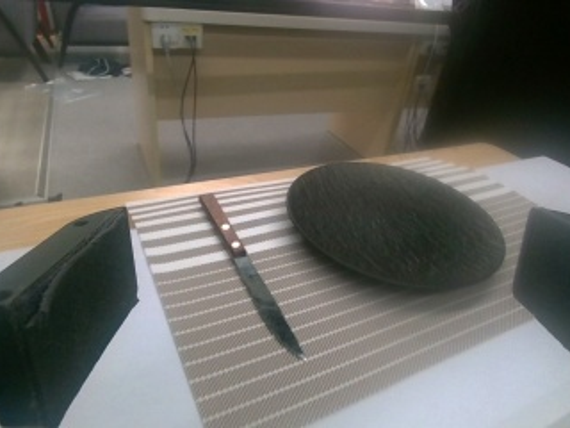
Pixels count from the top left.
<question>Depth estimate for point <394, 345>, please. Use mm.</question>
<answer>273 millimeters or so.</answer>
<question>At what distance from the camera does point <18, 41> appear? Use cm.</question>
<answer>Approximately 248.5 centimeters.</answer>
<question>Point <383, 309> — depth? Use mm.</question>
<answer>About 301 millimeters.</answer>
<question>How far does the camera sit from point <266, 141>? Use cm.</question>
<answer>It's 207.6 centimeters away.</answer>
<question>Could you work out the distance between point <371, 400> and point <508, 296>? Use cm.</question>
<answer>~17.2 centimeters</answer>
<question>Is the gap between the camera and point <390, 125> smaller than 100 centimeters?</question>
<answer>Nope.</answer>
